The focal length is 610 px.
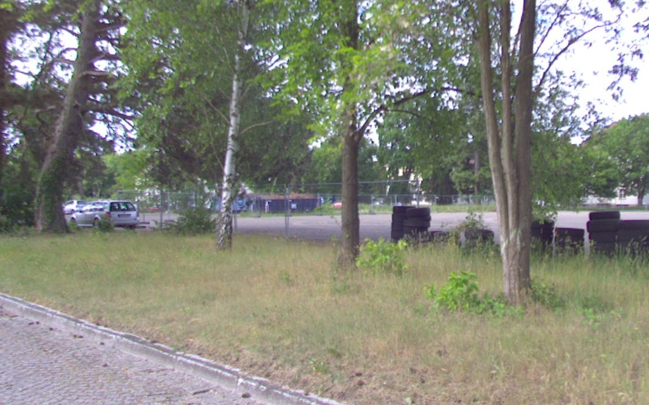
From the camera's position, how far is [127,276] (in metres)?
10.1

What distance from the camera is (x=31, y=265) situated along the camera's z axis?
12.5m

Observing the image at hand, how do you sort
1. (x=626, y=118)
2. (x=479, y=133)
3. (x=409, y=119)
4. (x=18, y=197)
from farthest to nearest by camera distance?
(x=18, y=197)
(x=479, y=133)
(x=409, y=119)
(x=626, y=118)

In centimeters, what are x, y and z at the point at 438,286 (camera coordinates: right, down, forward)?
(165, 117, 857)

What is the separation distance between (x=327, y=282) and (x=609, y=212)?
572cm

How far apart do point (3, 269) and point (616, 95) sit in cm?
1099

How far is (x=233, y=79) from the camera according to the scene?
13796 millimetres

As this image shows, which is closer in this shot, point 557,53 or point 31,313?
point 557,53

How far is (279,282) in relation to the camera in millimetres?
9148

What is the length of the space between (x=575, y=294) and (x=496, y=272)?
1.81 metres

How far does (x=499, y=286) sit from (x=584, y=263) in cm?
284

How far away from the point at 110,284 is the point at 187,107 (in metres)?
6.42

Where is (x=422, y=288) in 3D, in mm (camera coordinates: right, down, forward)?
(1364, 1158, 8308)

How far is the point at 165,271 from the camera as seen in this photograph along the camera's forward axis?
35.5 feet

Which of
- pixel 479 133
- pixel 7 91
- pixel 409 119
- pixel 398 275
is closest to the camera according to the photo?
pixel 398 275

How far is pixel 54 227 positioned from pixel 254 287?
565 inches

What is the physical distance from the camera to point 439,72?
7349 mm

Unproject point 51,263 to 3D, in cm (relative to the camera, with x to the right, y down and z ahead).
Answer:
(-519, 113, 1252)

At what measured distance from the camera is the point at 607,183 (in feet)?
34.9

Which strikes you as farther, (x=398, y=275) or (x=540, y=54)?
(x=398, y=275)

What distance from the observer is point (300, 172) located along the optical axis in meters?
25.0

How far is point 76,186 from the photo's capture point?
1120 inches

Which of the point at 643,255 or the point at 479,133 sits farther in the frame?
the point at 479,133
